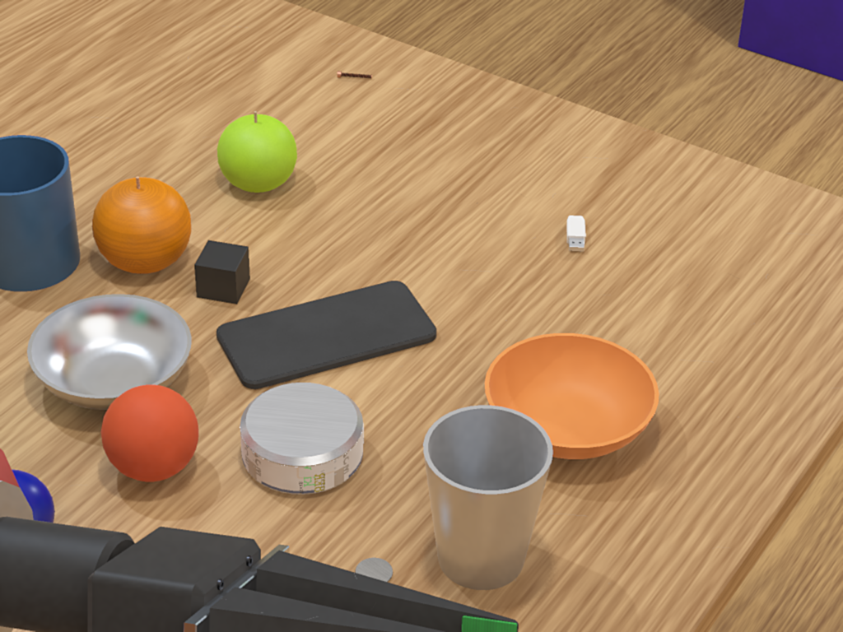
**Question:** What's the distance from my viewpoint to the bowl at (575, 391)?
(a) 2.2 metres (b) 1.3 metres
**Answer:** b

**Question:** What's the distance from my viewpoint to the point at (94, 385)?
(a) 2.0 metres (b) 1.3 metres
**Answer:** b

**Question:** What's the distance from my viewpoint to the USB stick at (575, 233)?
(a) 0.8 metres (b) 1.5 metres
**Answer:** b

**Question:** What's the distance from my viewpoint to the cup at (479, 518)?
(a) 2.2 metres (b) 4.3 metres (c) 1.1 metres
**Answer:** c

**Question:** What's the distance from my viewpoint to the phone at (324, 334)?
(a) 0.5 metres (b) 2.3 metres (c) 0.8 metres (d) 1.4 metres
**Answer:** d

